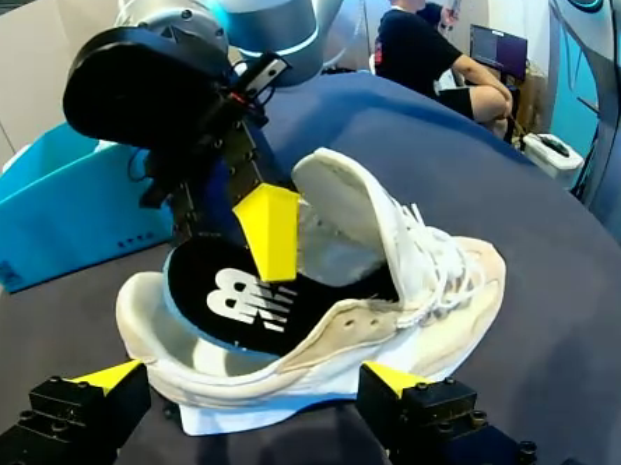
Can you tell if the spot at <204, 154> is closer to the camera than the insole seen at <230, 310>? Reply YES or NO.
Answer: NO
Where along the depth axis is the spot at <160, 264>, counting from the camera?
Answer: About 11.9 inches from the camera.
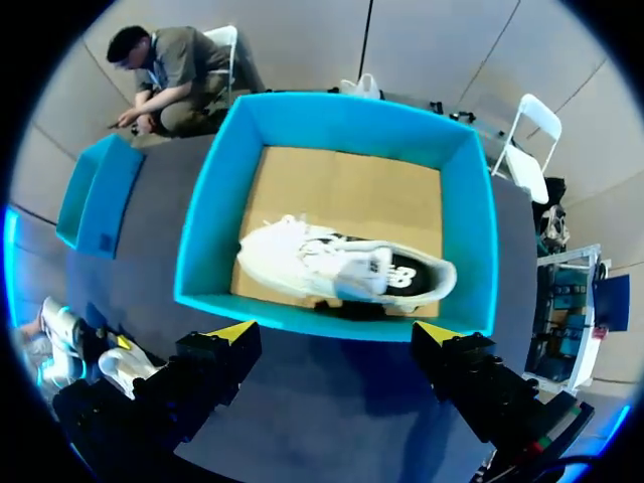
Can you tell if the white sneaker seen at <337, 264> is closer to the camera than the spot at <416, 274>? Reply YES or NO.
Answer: YES
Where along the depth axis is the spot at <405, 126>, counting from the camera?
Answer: About 10.9 inches from the camera.
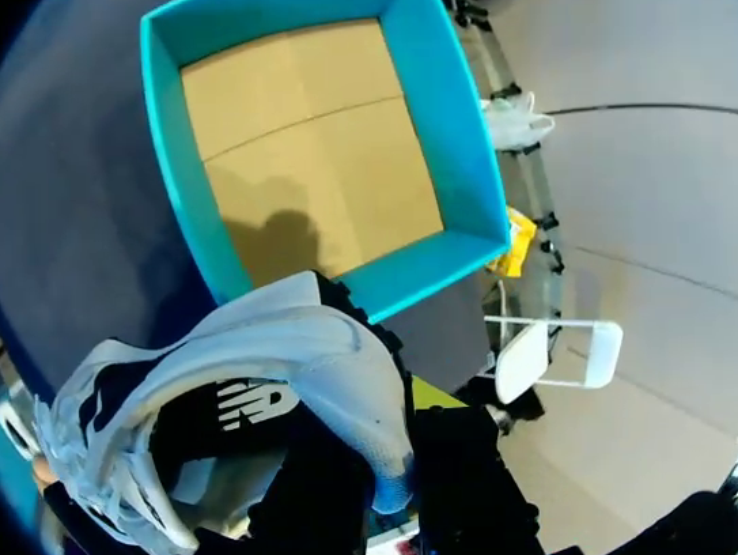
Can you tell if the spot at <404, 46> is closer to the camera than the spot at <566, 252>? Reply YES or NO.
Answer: YES
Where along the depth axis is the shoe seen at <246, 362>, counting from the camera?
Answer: About 3.4 inches from the camera.
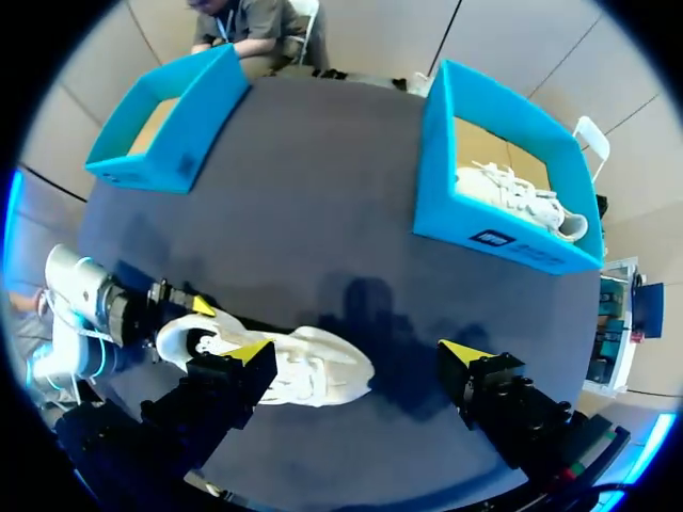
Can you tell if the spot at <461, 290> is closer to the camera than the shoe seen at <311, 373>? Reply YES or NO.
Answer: NO
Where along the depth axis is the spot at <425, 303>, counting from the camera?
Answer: About 12.9 inches from the camera.
